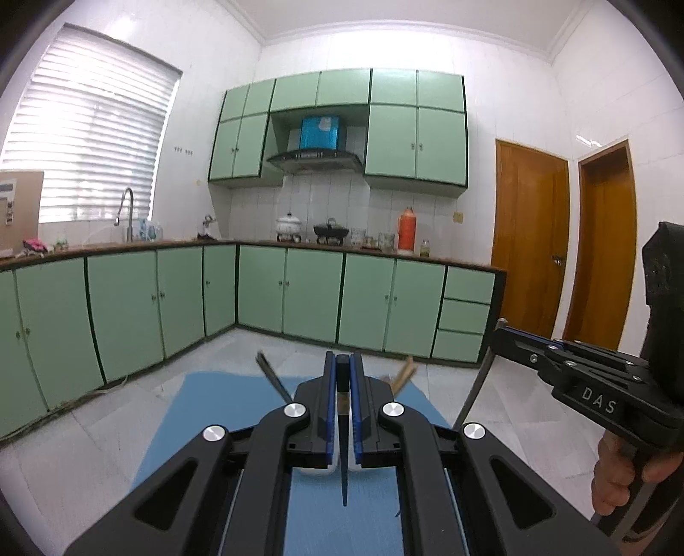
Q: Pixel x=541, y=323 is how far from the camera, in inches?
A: Looks like 79.3in.
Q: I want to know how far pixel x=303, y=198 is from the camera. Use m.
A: About 2.378m.
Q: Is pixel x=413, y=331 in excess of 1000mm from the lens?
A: Yes
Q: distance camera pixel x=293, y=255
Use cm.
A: Roughly 194.1cm from the viewpoint.
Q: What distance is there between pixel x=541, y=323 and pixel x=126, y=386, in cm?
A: Close to 332.9cm.
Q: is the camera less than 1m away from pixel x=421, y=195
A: No
